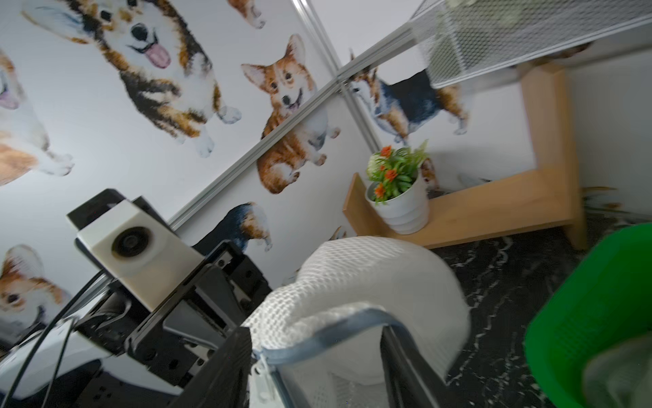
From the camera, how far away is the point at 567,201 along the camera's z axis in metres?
0.361

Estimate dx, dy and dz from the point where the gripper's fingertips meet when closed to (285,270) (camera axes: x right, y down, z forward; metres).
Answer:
(-0.109, 0.152, 0.685)

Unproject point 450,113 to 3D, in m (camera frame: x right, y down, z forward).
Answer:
(0.324, -0.210, 0.549)

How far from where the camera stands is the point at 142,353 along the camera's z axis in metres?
0.166

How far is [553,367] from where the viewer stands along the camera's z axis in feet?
0.859

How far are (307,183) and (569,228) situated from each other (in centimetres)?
60.5

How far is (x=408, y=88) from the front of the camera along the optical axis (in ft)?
1.939

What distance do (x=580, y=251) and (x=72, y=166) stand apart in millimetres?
1022

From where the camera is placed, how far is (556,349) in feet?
0.898

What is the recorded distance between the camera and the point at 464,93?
0.497 meters

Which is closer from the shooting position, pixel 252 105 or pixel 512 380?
pixel 512 380

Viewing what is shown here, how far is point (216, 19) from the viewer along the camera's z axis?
588 millimetres

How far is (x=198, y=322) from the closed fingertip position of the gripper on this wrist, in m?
0.108

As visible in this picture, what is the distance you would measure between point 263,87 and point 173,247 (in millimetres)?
592

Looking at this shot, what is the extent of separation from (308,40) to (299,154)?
319mm

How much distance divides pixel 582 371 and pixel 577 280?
10.1cm

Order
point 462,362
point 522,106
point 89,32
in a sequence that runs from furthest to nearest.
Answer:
point 89,32
point 522,106
point 462,362

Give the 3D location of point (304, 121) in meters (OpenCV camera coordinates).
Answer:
(-0.040, -0.251, 0.721)

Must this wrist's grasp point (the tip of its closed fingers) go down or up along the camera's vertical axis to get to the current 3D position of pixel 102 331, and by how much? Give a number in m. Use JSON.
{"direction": "down", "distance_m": 0.095}

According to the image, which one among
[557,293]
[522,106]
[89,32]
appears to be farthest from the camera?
[89,32]

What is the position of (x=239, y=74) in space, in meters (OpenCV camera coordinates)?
(-0.212, -0.340, 0.627)

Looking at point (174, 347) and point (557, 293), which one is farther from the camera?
point (557, 293)

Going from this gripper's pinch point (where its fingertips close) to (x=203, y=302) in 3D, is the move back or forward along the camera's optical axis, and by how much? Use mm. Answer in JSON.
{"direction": "forward", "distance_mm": 81}

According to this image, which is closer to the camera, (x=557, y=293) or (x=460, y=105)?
(x=557, y=293)

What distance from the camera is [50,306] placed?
1.753 feet

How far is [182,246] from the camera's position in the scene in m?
0.191

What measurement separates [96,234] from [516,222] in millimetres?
570
